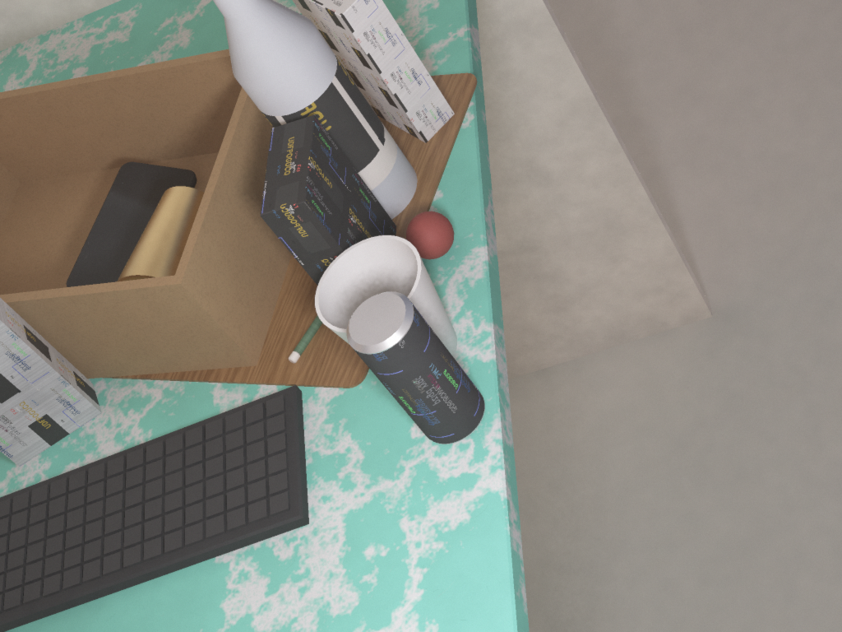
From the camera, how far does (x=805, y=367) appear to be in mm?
2152

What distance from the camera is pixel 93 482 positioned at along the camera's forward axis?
1.354 metres

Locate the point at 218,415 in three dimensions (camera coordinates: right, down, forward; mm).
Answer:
(-167, 82, 1338)

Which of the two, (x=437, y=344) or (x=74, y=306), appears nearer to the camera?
(x=437, y=344)

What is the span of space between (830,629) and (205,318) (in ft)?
3.183

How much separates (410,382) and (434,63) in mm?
437

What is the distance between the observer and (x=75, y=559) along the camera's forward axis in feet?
4.298

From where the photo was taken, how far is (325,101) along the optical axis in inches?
51.11

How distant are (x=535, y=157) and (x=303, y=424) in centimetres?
79.6

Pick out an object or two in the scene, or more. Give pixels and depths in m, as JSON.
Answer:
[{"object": "ball", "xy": [430, 234], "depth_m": 1.321}, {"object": "can", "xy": [415, 367], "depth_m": 1.155}]

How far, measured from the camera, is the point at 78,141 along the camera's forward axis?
158.9 cm

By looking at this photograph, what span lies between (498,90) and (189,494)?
80.1 cm

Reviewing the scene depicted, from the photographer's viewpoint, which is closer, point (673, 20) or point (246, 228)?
point (246, 228)

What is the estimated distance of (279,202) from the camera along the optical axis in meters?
1.242

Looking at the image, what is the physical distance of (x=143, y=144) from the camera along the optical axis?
1.571 metres

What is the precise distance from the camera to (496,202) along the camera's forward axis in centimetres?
207.4

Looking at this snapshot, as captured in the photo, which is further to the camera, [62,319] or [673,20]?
[673,20]

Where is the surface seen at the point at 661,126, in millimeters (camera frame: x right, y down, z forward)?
(374, -295, 2523)
